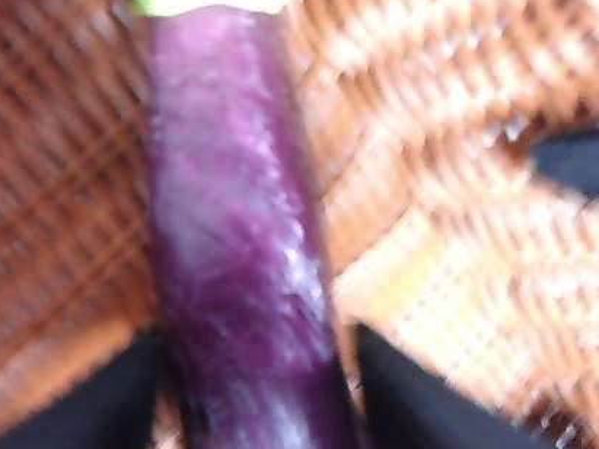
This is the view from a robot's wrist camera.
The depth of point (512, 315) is 23.0 cm.
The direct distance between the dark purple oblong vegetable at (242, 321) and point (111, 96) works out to 10.0 cm.
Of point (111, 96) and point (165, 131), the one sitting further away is point (111, 96).
